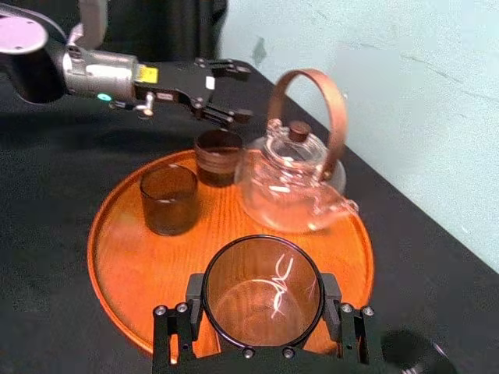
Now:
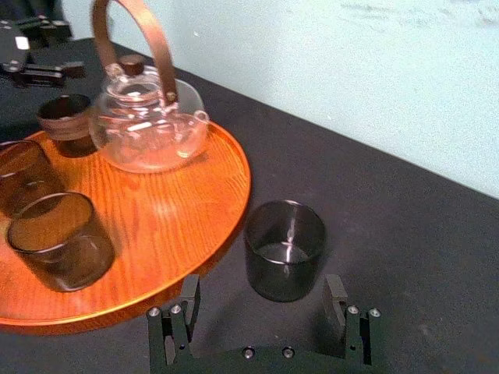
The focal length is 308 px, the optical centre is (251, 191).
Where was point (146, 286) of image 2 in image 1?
hidden
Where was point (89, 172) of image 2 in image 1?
[219, 206]
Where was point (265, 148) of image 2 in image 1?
[388, 240]
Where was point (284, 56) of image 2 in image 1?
[439, 154]
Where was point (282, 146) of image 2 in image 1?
[406, 245]
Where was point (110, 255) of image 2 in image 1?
hidden
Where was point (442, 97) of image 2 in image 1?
out of view
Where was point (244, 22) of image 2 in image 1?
[406, 107]
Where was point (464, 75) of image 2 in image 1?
out of view
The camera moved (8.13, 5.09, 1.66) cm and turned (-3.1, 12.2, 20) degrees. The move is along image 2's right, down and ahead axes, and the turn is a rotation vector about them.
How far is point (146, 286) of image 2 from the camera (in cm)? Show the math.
In image 1: hidden, so can't triangulate
Estimated depth ≈ 26.9 cm
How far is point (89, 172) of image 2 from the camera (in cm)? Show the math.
In image 1: (219, 206)
Lens distortion: small
With the camera's turn undone = (219, 206) rotated by (3.1, -12.2, -20) degrees = (156, 212)
Shift in x = 156 - 89 = 67 px
Pixels from centre = 156 - 251 = -95 px
Depth = (focal length × move right - pixels from centre × move ahead) / shift = (308 × 8.13 - (-95) × 1.66) / 67 = (2504.04 - (-157.7)) / 67 = 2661.74 / 67 = 39.7 cm
